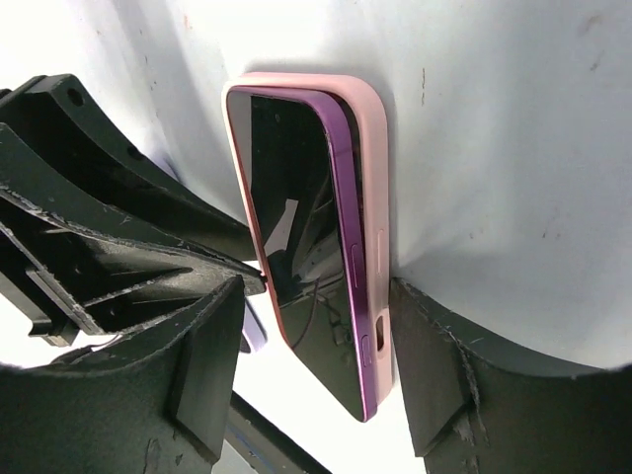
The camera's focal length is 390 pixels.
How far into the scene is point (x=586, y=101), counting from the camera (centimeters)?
I'd say 8.2 cm.

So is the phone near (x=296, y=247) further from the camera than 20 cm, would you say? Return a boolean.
False

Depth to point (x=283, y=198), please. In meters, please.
The depth is 0.147 m.

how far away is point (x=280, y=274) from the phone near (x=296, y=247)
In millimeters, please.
Somewhere around 24 mm.

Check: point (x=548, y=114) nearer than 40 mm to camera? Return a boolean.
False

